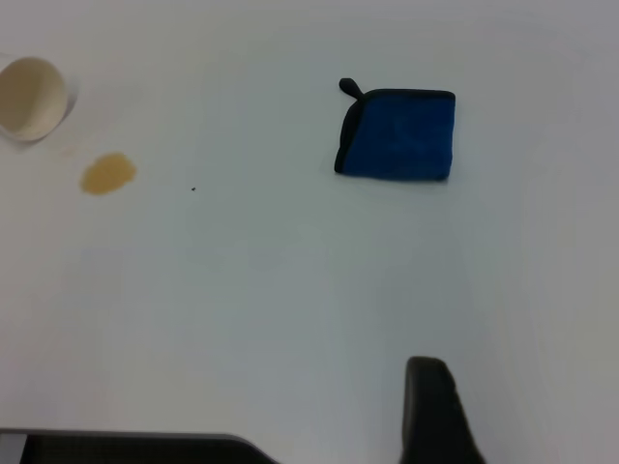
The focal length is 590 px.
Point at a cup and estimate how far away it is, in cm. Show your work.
Position in the image: (33, 87)
Edge pixels: (34, 57), (34, 139)
Apparent size = 139 - 57 = 82 px
Actual size ~ 8.8 cm
Distance = focal length * actual size / apparent size = 590 * 8.8 / 82 = 63.3 cm
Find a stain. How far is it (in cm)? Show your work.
Position in the image: (112, 169)
Edge pixels: (82, 186), (131, 161)
Apparent size = sqrt((131 - 82)**2 + (186 - 161)**2) = 55 px
Actual size ~ 5.6 cm
Distance = focal length * actual size / apparent size = 590 * 5.6 / 55 = 60.1 cm
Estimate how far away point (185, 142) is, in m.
0.633
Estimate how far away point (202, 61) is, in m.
0.699
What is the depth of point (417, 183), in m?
0.585
